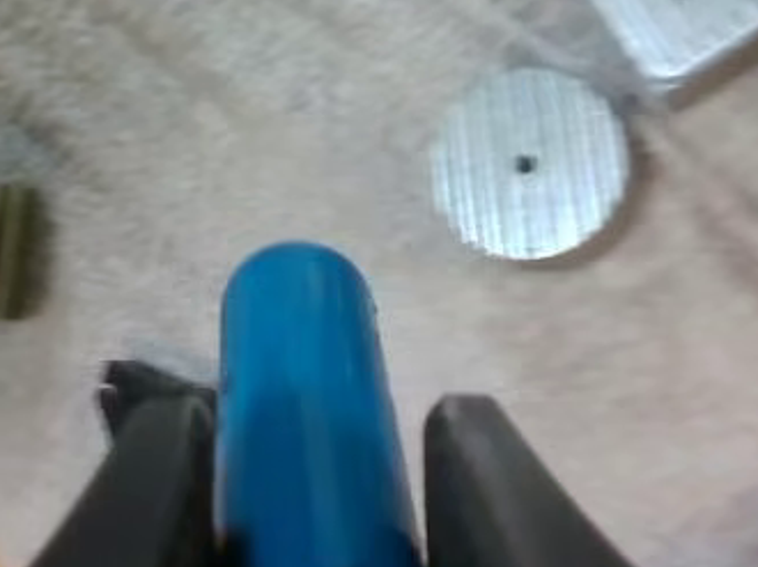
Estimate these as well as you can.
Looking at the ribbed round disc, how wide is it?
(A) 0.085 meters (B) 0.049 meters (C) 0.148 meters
B

